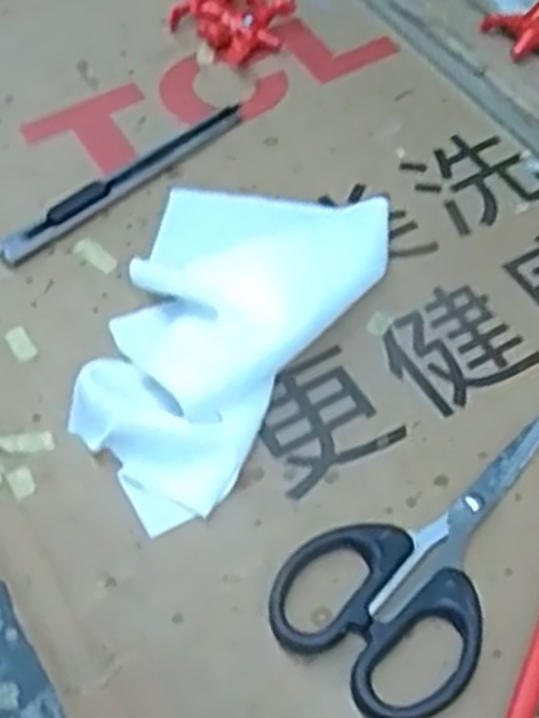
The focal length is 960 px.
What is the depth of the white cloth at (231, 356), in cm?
35.8
